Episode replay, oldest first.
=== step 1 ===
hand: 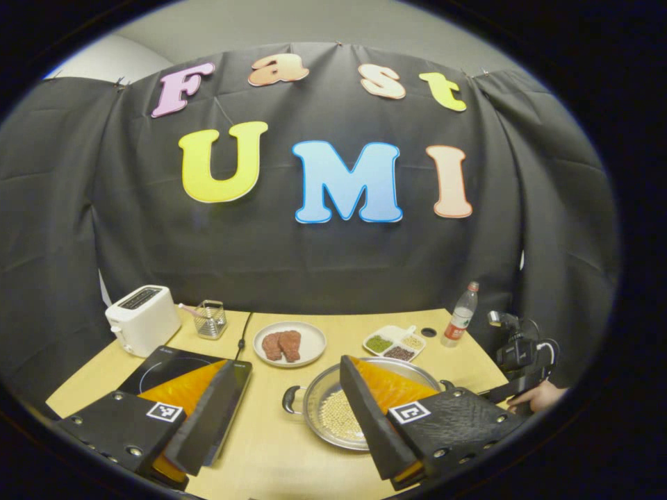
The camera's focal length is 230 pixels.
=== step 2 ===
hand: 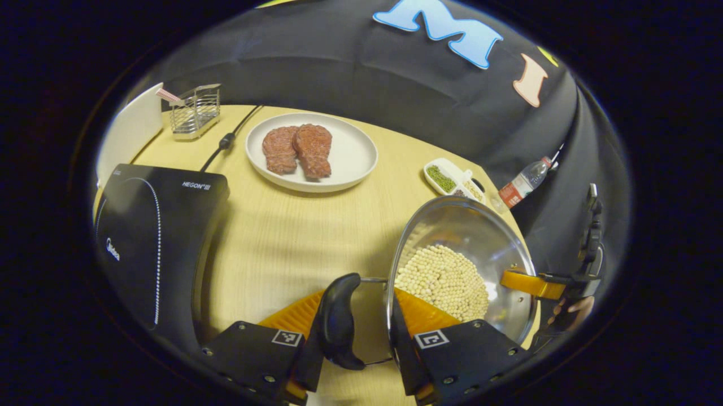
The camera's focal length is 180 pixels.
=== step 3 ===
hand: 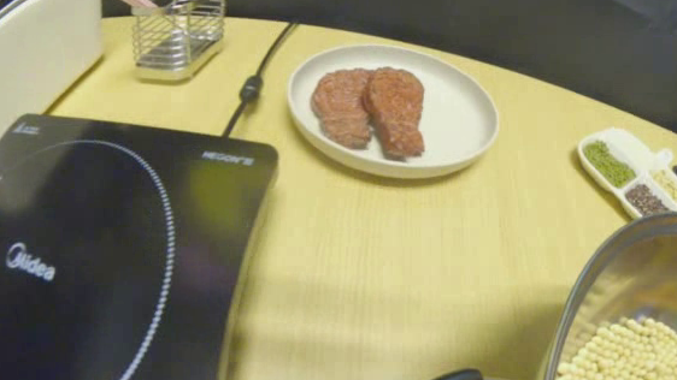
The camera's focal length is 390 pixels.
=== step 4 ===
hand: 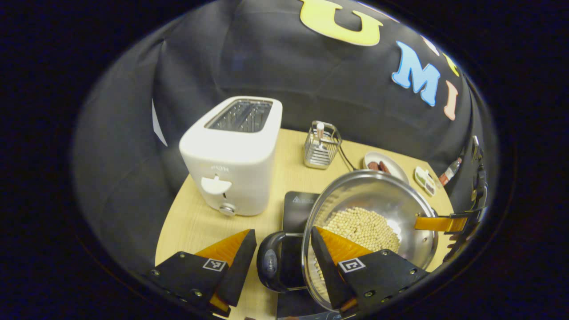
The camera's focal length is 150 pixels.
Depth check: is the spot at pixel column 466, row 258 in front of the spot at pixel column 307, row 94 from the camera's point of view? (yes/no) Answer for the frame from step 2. Yes.
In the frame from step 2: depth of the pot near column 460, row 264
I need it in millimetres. 228
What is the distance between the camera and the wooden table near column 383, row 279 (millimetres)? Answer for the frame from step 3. 260
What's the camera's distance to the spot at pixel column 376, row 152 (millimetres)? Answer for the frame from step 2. 298
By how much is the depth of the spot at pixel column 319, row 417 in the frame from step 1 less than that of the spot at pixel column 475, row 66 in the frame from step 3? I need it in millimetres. 199
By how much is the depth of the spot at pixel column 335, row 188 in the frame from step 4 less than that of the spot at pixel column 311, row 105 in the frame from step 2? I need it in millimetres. 237
